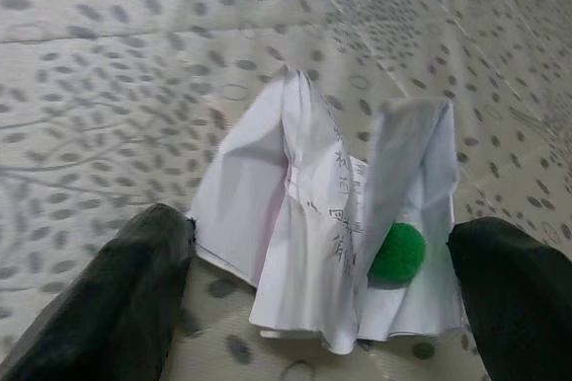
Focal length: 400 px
If a tool sweeps the white paper wrapper rightward in the camera image, does the white paper wrapper get closer to the green ball?
yes

One statement says the green ball is right of the image centre; another says it is left. Which should be rejected, the first or the second?
the second

